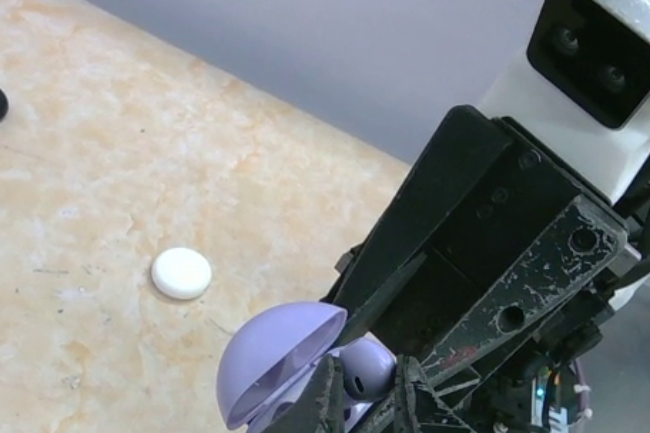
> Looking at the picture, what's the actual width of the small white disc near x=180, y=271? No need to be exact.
5 centimeters
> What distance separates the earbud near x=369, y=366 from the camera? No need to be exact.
14 centimeters
